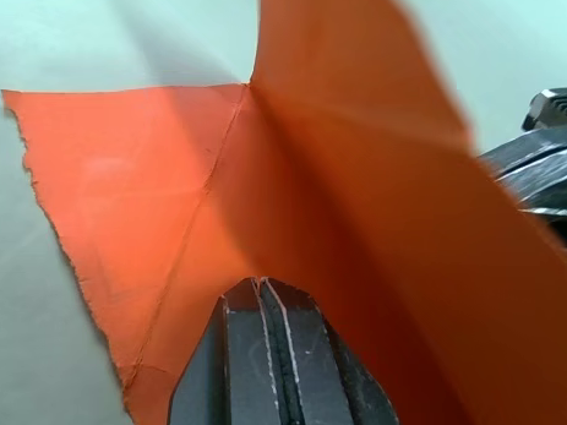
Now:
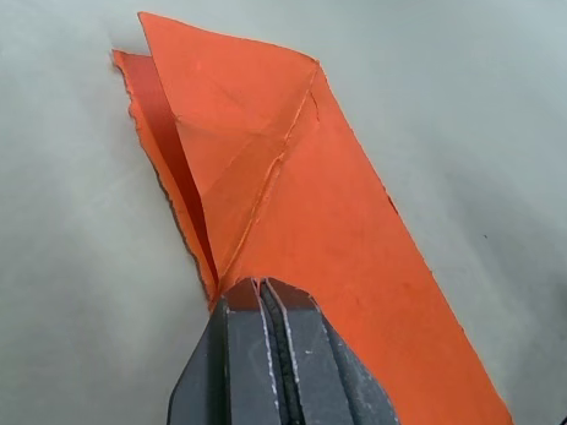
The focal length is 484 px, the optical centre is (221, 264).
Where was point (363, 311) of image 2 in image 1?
hidden
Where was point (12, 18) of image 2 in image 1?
out of view
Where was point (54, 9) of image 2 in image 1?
out of view
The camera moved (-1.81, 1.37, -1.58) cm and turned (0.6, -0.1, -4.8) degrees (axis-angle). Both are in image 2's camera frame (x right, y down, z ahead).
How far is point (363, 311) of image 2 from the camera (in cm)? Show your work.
Match in image 1: hidden, so can't triangulate
Depth by eye ≈ 11.9 cm
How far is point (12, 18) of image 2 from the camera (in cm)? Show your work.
Match in image 1: out of view, so can't triangulate
Depth by eye ≈ 12.3 cm
